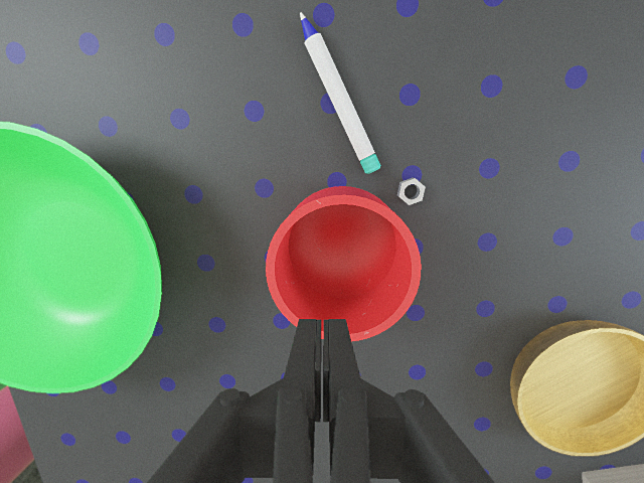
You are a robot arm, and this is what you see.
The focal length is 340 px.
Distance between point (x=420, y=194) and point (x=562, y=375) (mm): 149
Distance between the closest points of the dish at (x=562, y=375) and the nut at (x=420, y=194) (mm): 110
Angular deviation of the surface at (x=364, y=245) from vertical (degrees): 90
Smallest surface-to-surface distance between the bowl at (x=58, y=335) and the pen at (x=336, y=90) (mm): 111
